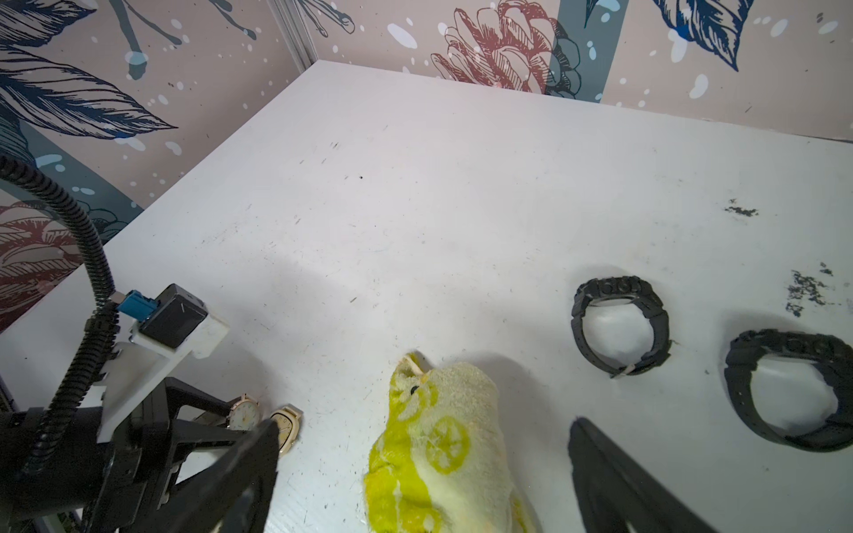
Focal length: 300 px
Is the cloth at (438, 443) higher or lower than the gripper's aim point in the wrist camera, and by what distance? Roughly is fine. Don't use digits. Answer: down by ninety-six millimetres
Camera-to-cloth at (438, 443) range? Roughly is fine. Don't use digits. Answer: one hundred ninety-four millimetres
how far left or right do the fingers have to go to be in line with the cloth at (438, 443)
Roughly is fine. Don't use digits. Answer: right by eight millimetres
